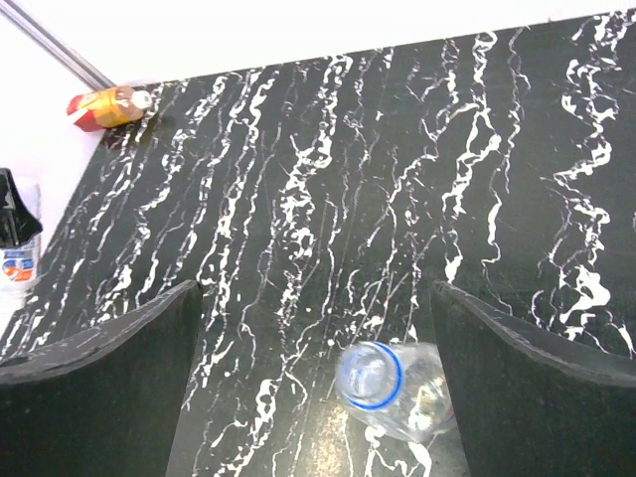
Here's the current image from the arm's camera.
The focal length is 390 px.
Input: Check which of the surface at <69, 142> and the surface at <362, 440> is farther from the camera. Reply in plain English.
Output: The surface at <69, 142> is farther.
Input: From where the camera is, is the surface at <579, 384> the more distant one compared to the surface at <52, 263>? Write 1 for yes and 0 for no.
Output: 0
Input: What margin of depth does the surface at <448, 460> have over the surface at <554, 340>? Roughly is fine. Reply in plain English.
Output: Estimated 0.26 m.
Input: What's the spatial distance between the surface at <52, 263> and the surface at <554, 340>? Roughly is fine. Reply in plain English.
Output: Somewhere around 0.80 m.
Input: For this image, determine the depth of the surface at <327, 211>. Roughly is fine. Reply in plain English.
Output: It's 0.51 m away.
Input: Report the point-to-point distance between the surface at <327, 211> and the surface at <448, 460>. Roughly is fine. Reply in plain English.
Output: I get 0.31 m.
